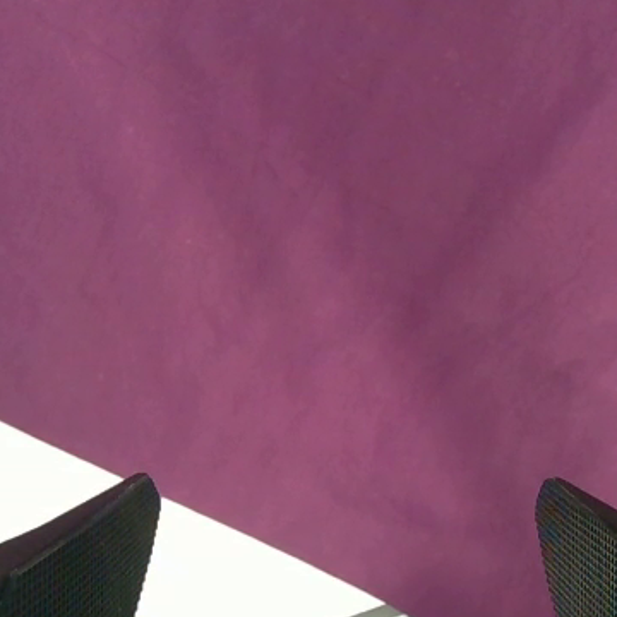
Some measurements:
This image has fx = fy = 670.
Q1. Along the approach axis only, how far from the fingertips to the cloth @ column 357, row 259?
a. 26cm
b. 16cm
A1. b.

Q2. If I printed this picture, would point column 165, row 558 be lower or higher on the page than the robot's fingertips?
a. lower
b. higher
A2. a.

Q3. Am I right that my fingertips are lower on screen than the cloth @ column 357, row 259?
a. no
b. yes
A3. b.

